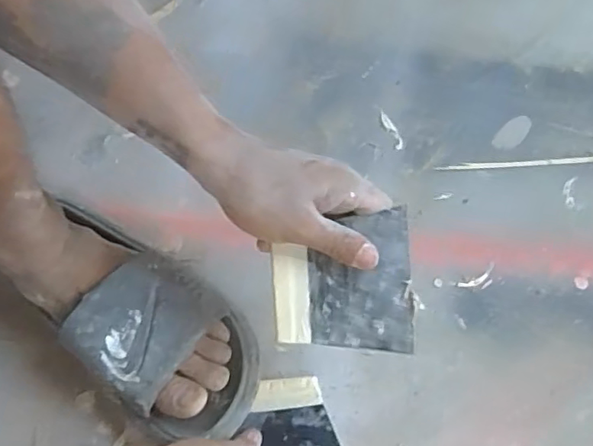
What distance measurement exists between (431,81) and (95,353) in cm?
40.8

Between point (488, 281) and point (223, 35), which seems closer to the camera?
point (488, 281)

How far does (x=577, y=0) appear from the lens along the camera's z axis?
604 millimetres

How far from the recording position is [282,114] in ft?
1.944

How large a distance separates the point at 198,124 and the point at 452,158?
0.963 ft

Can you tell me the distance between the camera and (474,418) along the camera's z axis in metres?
0.500

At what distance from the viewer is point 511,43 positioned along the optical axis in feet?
1.948

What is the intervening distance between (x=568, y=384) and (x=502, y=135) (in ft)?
0.818

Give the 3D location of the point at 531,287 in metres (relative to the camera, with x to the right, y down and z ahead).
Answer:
(0.224, 0.062, 0.527)

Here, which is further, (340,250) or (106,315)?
(106,315)

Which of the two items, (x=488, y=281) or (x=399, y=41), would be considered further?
(x=399, y=41)

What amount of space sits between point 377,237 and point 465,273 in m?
0.163

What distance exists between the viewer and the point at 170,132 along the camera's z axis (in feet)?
1.189

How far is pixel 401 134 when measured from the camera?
22.71 inches

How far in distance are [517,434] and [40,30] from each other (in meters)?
0.472

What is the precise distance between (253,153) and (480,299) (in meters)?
0.277

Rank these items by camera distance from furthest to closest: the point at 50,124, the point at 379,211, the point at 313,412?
the point at 50,124 > the point at 313,412 > the point at 379,211

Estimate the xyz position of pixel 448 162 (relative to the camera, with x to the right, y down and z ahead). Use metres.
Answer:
(0.152, -0.061, 0.563)

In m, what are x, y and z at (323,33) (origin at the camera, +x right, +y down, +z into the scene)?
(0.029, -0.197, 0.605)

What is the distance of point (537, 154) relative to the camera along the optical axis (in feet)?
1.833

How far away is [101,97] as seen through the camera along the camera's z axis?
35.8 cm

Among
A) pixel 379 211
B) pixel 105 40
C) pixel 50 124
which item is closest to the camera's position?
pixel 105 40

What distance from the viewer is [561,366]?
0.505 metres
